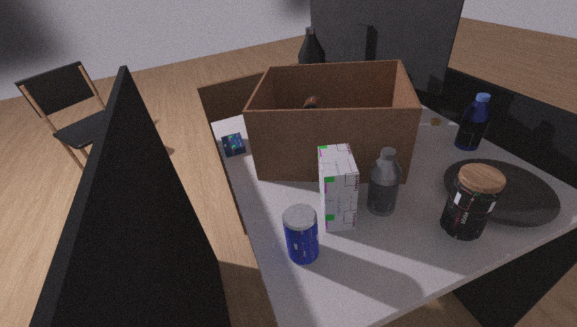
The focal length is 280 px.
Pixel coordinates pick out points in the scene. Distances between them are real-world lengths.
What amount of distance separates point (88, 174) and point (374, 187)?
0.532 meters

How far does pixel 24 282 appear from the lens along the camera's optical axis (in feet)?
5.252

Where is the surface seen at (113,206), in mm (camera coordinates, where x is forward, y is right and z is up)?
(466, -295, -72)

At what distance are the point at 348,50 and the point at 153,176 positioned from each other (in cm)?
81.0

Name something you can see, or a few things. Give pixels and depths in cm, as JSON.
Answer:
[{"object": "monitor", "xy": [390, 34], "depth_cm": 87.0}, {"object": "bottle", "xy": [384, 183], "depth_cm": 58.1}, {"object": "jar", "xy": [472, 201], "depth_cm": 50.4}, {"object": "box", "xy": [233, 144], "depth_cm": 89.9}]

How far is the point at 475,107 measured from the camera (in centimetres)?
73.1

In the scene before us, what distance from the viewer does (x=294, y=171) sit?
748 millimetres

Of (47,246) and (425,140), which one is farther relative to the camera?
(47,246)

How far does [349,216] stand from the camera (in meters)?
0.595

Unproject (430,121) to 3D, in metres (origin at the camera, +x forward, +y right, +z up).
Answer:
(0.922, 0.474, 0.140)

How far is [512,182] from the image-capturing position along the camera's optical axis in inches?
26.73

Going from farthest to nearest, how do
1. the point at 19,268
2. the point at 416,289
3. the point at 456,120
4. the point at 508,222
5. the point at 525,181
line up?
the point at 19,268 > the point at 456,120 > the point at 525,181 > the point at 508,222 > the point at 416,289

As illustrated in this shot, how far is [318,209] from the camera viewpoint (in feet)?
2.239

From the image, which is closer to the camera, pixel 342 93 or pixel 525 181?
pixel 525 181

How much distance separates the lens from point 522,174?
688 millimetres

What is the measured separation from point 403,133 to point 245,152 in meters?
0.488

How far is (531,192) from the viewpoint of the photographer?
647 mm

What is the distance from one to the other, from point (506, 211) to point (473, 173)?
0.199 meters
